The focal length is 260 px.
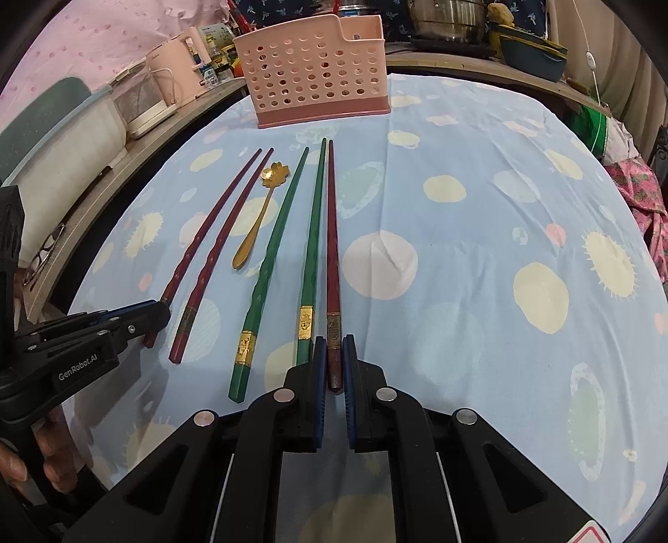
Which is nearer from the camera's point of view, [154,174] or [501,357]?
[501,357]

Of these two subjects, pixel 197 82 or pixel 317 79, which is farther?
pixel 197 82

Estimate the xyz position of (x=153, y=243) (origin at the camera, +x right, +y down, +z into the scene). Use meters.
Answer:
(-0.187, -0.038, 0.215)

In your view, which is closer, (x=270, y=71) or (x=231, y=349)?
(x=231, y=349)

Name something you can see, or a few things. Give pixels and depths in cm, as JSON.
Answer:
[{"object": "cloth-covered table", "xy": [480, 251], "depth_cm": 14.4}, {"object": "spoon", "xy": [255, 226], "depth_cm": 19.2}]

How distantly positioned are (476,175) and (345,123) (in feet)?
0.556

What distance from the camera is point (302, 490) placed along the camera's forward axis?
90 mm

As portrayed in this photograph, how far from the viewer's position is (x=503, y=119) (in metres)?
0.245

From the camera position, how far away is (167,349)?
5.74 inches

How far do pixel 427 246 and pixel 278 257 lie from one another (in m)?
0.097

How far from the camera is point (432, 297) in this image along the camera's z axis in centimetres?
13.5

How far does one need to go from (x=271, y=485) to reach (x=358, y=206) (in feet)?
0.572

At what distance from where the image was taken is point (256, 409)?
0.210ft

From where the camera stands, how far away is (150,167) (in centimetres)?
35.0

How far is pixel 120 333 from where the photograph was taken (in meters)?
0.105

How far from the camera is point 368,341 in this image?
128mm

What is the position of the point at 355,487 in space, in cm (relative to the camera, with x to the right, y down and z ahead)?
(0.9, 9.2, 8.8)
